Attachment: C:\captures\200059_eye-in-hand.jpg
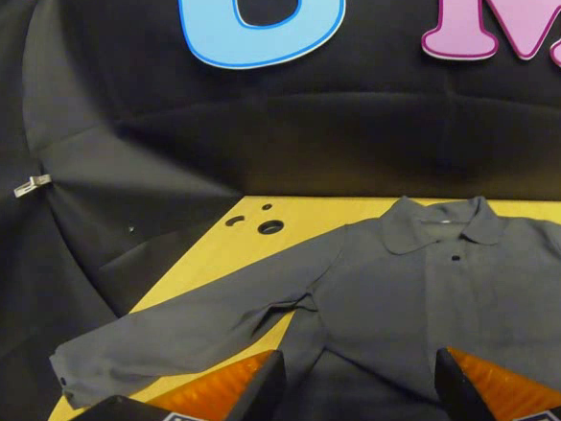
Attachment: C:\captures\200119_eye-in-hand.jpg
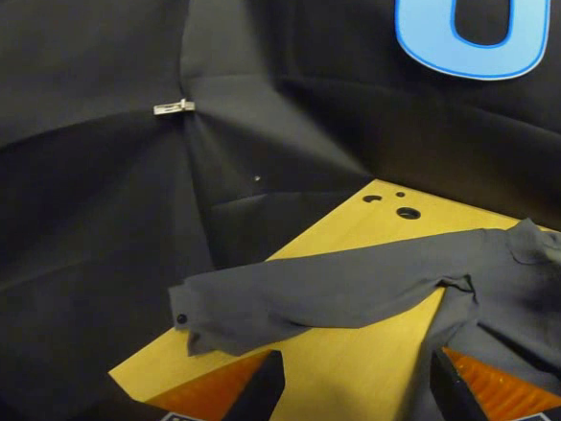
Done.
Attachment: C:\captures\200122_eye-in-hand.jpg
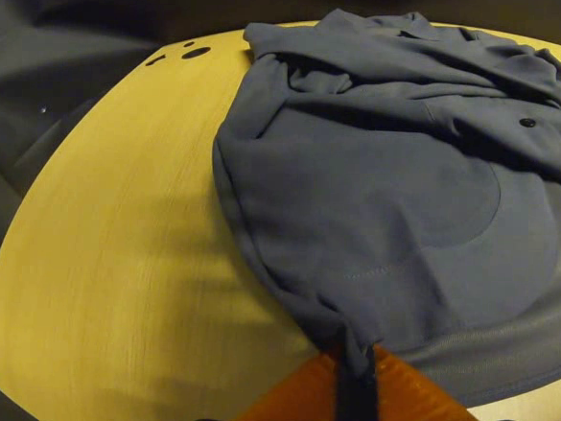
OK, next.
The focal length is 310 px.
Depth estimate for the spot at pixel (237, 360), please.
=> approximately 139 mm
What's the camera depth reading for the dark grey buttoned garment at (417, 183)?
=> approximately 178 mm
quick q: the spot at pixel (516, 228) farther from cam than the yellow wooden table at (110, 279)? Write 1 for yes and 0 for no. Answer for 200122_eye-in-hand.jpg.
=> 0
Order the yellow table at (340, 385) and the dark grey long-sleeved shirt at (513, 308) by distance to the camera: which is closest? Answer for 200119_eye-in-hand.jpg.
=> the yellow table
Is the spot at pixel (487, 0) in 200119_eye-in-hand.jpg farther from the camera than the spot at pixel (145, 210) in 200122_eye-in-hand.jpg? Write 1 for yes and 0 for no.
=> 1
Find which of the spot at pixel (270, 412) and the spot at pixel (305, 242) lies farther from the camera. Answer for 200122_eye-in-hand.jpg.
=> the spot at pixel (305, 242)
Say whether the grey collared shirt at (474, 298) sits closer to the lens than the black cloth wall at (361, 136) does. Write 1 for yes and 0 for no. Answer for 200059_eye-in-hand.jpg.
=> 1
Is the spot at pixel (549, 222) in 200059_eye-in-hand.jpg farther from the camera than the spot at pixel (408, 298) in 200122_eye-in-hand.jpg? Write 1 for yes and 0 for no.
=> 1
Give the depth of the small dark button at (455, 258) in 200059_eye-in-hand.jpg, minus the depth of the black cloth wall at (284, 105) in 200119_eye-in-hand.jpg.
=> -324 mm
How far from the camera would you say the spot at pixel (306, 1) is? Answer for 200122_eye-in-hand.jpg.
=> approximately 467 mm
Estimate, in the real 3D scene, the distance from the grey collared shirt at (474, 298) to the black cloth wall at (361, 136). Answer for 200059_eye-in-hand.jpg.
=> approximately 358 mm
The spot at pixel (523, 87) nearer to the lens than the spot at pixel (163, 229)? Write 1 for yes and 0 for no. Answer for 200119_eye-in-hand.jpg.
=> 1
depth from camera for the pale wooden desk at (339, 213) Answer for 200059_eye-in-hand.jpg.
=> approximately 631 mm
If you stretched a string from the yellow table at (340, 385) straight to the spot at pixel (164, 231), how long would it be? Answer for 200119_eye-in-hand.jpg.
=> approximately 593 mm
